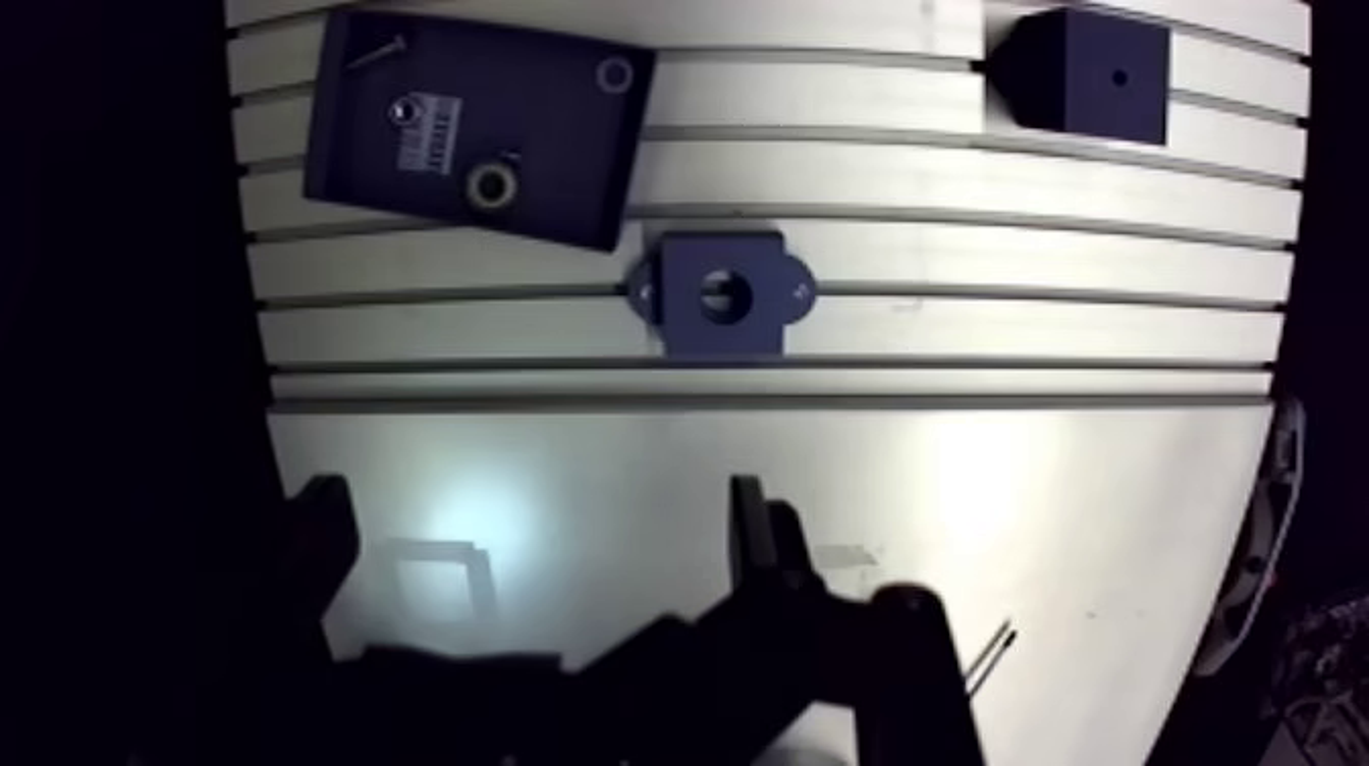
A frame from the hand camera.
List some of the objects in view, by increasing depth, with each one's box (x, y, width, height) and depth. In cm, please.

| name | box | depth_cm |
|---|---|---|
| dark blue block | [986, 8, 183, 137] | 37.1 |
| metal ring | [595, 57, 41, 39] | 44.1 |
| metal ring | [387, 96, 37, 30] | 44.6 |
| dark blue block | [306, 10, 350, 241] | 45.5 |
| metal ring | [464, 161, 55, 51] | 46.1 |
| dark blue block | [627, 232, 190, 127] | 47.3 |

